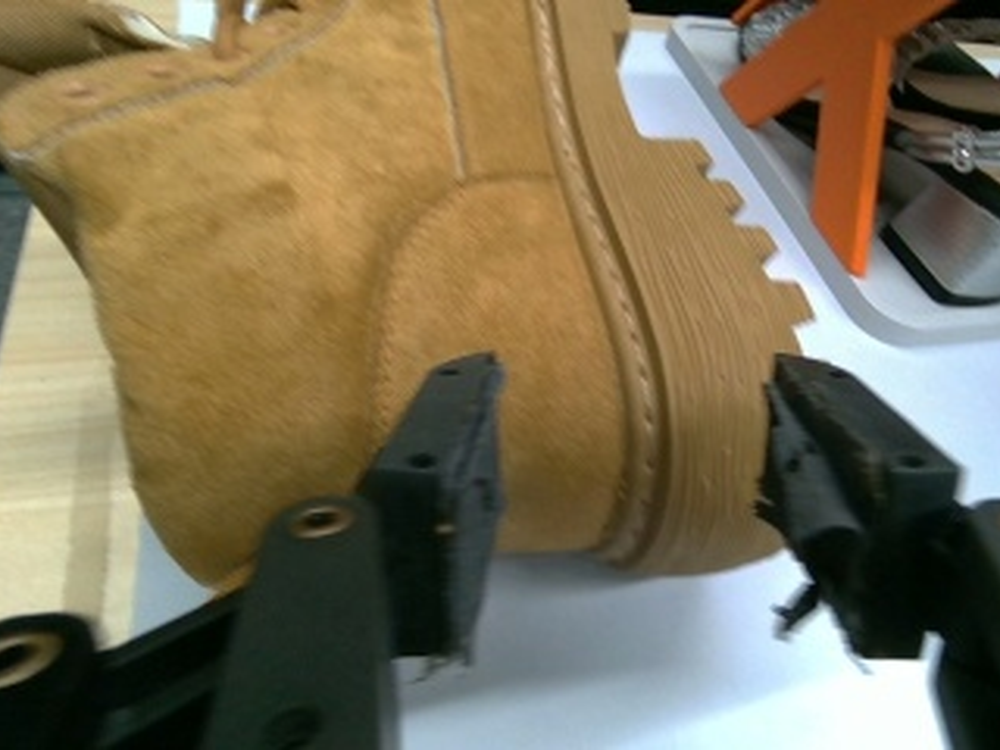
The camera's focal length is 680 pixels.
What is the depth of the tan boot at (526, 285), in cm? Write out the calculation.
True size ≈ 12.8 cm
Edge pixels: (96, 296), (768, 279)
Size in the image = √((768 − 96)² + (296 − 279)²) = 672 px
Distance = focal length × true size / size in the image = 680 × 12.8 / 672 = 13.0 cm
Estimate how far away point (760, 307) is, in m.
0.146
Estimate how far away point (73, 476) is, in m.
0.196
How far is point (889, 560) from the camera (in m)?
0.074
